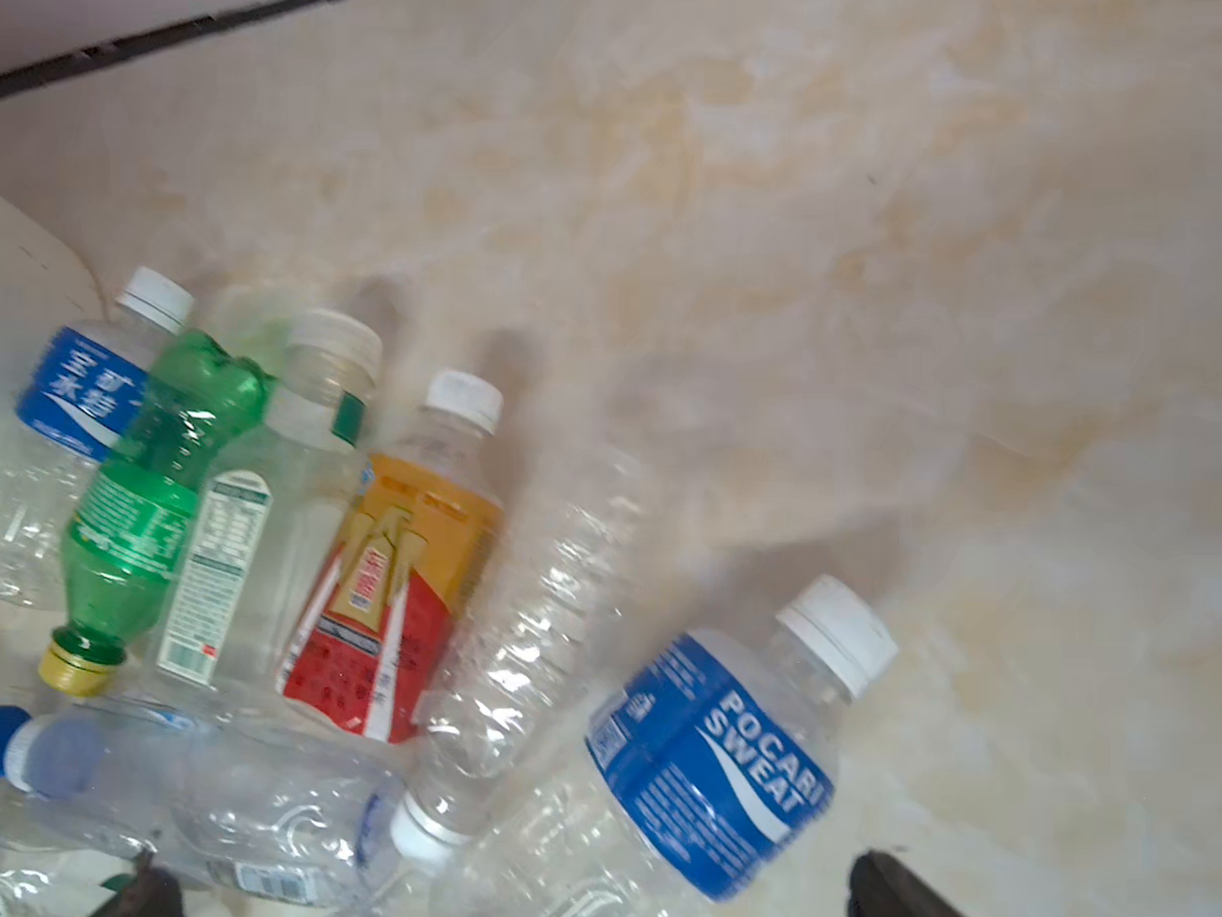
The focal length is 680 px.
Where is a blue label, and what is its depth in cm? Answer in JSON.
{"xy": [720, 787], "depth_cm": 18.8}
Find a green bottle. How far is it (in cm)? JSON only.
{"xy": [208, 391], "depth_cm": 29.9}
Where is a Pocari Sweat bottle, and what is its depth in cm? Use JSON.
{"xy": [660, 818], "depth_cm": 19.0}
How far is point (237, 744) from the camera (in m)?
0.263
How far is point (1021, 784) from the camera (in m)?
0.215
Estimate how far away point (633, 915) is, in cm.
19.7
